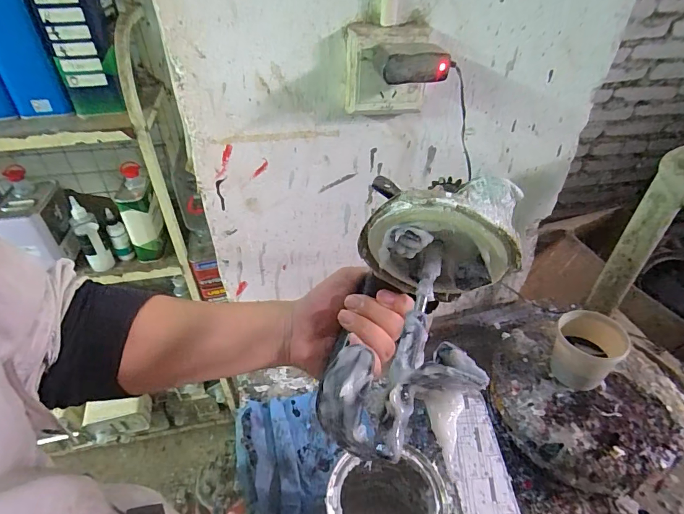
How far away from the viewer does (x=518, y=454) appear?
1.731ft

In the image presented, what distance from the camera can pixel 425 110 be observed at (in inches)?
18.95

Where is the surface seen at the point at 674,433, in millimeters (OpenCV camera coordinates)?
(385, 204, 459)

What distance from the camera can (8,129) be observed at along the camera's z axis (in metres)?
0.71

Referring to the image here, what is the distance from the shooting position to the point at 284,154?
0.49 metres

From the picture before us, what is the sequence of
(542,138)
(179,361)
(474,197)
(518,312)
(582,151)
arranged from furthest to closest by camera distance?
(582,151) → (518,312) → (542,138) → (179,361) → (474,197)

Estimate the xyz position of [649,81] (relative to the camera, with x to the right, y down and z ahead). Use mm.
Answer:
(846, -482, 1090)

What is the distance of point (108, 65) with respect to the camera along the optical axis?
27.15 inches

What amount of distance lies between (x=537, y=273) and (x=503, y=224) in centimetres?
85.9

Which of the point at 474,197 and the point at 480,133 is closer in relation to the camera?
the point at 474,197

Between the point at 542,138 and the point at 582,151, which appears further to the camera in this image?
the point at 582,151

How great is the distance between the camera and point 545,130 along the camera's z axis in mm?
507

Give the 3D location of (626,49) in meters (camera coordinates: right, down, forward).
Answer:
(0.725, -0.530, 1.012)

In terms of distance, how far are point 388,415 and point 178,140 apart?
1.01 m

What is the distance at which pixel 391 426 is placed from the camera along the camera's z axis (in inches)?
9.00

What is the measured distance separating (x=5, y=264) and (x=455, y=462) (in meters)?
0.33

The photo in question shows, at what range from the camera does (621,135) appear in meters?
1.22

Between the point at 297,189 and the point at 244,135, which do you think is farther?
the point at 297,189

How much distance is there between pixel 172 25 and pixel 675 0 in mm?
1128

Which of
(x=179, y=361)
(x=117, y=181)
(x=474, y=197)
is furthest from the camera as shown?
(x=117, y=181)

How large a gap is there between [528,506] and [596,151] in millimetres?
1180

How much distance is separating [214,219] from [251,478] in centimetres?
33.3

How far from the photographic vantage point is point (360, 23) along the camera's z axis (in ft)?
1.30
